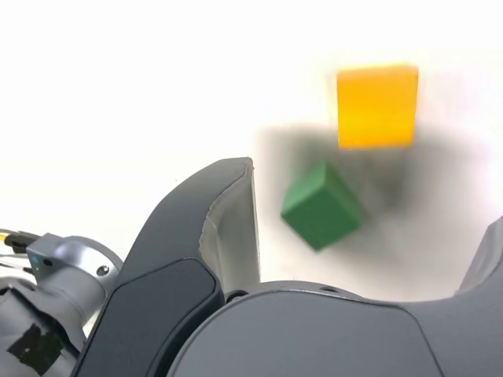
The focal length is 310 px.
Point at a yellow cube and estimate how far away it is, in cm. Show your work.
Position in the image: (376, 97)
Edge pixels: (338, 108), (416, 105)
Size in pixels = sqrt((416 - 338)^2 + (108 - 105)^2) = 78 px
Physical size ≈ 4.0 cm
Distance = focal length * physical size / size in pixels = 310 * 4.0 / 78 = 15.9 cm
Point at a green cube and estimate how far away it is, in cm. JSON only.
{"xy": [322, 210], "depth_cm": 20.3}
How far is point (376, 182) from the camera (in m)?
0.23
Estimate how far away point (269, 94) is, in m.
0.21
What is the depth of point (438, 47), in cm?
17.8
